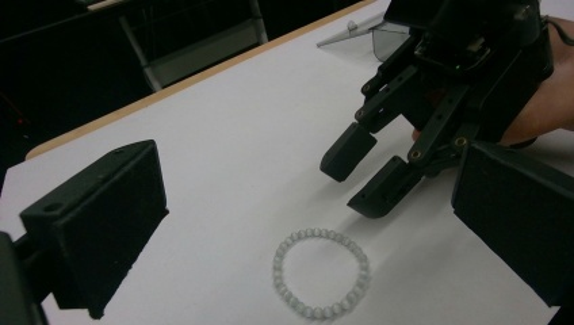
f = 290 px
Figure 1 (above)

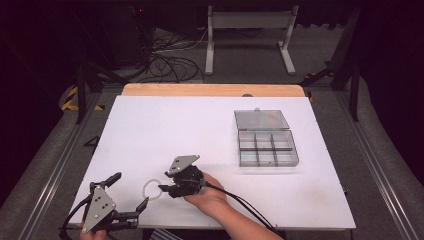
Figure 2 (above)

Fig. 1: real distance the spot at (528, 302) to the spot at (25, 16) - 1791 mm
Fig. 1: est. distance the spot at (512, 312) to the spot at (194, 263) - 206 mm
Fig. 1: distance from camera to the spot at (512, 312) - 158 mm
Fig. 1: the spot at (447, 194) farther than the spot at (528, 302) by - 65 mm
